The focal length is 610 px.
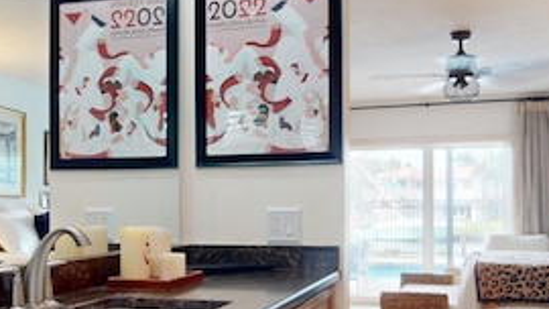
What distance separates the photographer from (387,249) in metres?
7.33

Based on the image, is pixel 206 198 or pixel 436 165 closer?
pixel 206 198

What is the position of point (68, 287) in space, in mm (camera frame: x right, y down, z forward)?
(-584, 378, 1671)

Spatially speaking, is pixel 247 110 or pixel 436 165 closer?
pixel 247 110

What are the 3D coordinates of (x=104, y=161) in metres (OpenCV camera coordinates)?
(-0.61, 0.03, 2.16)

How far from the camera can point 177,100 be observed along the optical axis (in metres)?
2.26

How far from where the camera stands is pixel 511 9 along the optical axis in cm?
411

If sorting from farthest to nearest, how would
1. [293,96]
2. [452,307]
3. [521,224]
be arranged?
[521,224] → [452,307] → [293,96]

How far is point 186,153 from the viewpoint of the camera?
89.1 inches

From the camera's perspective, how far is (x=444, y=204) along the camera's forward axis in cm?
715

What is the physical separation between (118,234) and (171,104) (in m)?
0.53

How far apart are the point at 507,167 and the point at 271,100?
5.40 meters

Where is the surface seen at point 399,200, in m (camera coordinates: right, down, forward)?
(1.49, 0.57, 7.34)

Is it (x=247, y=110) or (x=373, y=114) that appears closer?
(x=247, y=110)

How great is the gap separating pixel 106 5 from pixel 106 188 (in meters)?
0.65

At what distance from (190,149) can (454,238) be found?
216 inches

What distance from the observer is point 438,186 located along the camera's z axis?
23.6 feet

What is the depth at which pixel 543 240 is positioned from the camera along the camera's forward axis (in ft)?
20.0

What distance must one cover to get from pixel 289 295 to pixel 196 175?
0.85 metres

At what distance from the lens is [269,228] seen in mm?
2171

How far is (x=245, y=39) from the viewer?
2.22m

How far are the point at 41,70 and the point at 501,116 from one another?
19.6 feet

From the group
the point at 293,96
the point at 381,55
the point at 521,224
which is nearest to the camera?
the point at 293,96
